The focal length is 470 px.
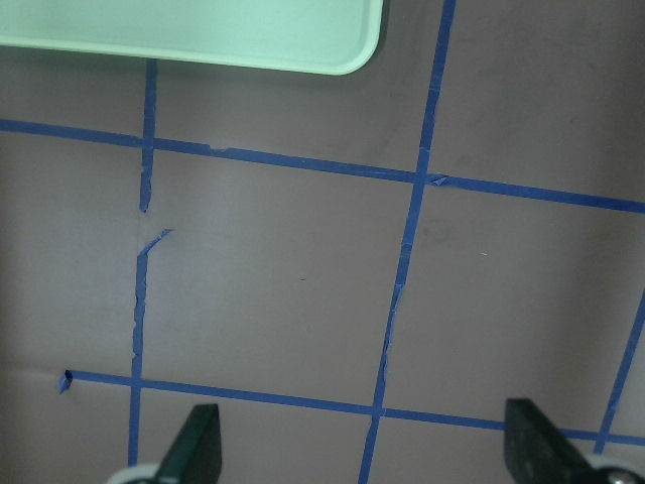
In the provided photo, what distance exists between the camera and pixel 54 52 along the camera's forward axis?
39.2 cm

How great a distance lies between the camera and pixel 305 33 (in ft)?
1.267

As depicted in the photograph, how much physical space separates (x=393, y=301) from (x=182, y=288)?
0.199 metres

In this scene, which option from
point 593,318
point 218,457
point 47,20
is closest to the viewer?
point 218,457

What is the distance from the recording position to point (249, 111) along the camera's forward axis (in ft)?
1.322

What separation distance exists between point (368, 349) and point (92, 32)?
371mm

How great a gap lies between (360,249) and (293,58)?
0.175m

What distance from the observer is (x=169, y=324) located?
0.450m

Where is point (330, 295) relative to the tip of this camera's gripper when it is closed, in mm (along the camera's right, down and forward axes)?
(-6, -8, 282)

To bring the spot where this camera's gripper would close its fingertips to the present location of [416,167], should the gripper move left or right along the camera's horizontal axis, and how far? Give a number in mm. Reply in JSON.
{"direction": "right", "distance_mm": 70}

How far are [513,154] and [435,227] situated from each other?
92mm

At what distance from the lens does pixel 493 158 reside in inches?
16.24

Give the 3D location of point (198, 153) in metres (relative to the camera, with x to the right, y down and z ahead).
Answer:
(-0.111, -0.079, 0.412)

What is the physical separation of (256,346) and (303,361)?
0.049 meters

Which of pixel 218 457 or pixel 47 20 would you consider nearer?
pixel 218 457

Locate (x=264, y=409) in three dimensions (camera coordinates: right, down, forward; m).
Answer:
(-0.060, 0.168, 0.472)

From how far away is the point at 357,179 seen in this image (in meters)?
0.417

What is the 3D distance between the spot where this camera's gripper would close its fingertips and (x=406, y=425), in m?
0.347

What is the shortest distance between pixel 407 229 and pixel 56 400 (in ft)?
1.274

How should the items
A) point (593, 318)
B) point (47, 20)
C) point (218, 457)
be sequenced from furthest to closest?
1. point (593, 318)
2. point (47, 20)
3. point (218, 457)

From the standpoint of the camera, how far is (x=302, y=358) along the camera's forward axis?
0.458 metres

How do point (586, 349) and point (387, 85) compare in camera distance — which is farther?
point (586, 349)

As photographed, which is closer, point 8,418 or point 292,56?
point 292,56

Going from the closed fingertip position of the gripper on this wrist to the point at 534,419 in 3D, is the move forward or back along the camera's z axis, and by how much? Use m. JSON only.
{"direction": "back", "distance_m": 0.032}

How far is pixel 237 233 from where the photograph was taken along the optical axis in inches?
16.87

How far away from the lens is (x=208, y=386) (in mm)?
466

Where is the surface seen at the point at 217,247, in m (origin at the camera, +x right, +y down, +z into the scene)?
(-0.098, 0.004, 0.432)
